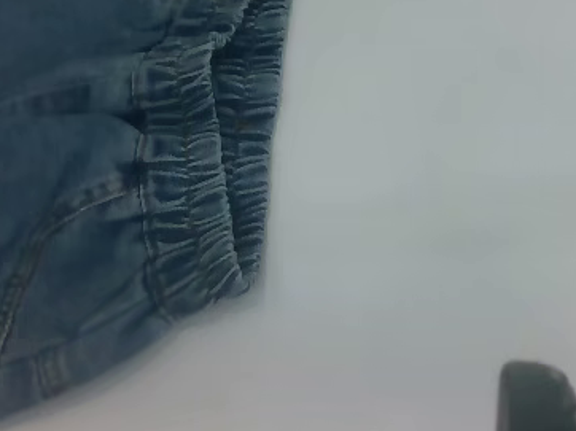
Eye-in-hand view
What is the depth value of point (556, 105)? 488 mm.
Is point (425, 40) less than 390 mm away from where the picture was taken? No.
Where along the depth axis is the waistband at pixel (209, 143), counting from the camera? 484 mm.
